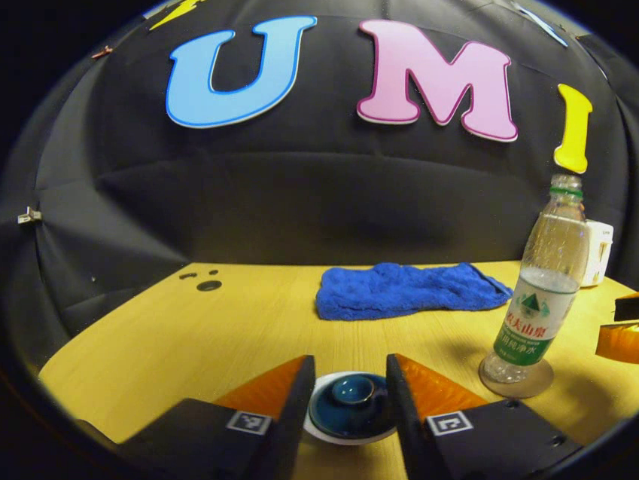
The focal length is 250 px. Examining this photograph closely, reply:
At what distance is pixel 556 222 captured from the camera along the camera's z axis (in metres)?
0.12

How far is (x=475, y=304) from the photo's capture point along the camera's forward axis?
0.32m

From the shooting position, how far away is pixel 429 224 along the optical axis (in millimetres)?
483

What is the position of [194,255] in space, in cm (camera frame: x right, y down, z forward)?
(-32.4, 4.2, 56.9)

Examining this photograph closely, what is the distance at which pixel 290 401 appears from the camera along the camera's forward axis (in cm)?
8.3

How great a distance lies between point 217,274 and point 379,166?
17.90 inches

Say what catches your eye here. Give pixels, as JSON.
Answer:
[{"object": "lid", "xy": [351, 406]}]

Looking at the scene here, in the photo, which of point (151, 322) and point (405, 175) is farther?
point (405, 175)

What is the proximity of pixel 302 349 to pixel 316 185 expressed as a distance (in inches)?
12.90

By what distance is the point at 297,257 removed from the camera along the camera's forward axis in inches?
21.56

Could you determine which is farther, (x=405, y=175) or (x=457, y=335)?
(x=405, y=175)

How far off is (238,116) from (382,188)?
323 mm

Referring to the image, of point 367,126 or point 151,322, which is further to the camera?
point 367,126

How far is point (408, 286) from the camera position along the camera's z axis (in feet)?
1.32

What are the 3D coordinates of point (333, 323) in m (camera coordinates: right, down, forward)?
(0.017, 0.138, 0.336)

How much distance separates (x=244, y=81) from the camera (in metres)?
0.35

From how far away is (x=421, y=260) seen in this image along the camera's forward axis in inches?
20.87

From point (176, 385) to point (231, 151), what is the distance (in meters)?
0.45
